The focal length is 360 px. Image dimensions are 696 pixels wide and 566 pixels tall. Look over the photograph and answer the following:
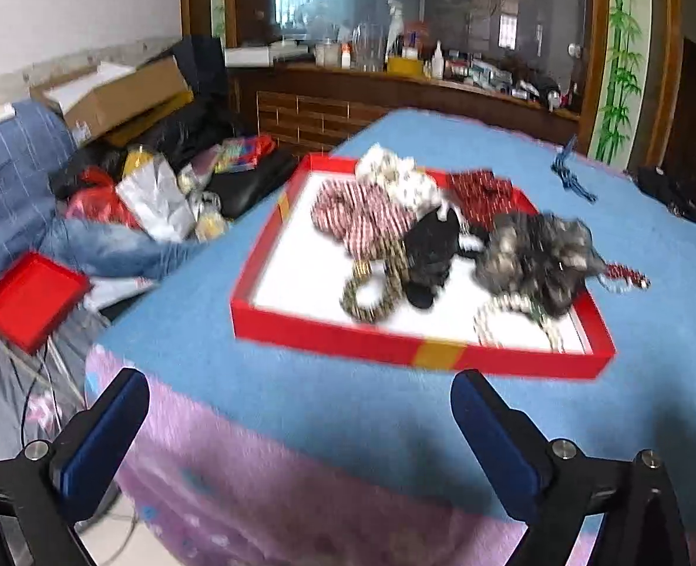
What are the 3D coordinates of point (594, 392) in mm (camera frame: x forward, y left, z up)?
(205, -178, -78)

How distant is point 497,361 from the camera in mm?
206

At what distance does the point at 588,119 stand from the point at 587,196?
1.711 ft

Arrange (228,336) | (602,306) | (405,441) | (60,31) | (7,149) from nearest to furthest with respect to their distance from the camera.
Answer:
(405,441)
(228,336)
(602,306)
(7,149)
(60,31)

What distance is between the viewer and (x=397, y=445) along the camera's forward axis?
17.3cm

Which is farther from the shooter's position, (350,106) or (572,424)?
(350,106)

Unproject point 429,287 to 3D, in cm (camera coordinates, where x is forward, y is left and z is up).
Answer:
(26.3, -6.1, -0.3)

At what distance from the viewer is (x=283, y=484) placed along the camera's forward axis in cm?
15.3

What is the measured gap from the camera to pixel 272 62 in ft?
3.306

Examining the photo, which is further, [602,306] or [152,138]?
[152,138]

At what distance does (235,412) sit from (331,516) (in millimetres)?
74

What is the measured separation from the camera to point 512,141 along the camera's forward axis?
27.91 inches

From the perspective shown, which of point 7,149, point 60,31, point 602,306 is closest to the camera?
point 602,306

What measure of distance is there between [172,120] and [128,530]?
1108 millimetres

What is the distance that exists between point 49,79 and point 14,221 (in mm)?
625

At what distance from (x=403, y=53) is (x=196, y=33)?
0.878 meters

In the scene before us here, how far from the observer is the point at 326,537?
14.4 cm

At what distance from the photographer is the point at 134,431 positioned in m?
0.086

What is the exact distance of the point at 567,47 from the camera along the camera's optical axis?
31.06 inches

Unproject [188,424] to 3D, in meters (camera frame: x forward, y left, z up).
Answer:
(0.170, 0.083, -0.077)

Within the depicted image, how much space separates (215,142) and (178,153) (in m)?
0.209

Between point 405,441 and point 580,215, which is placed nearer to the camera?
point 405,441

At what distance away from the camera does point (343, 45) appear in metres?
0.932
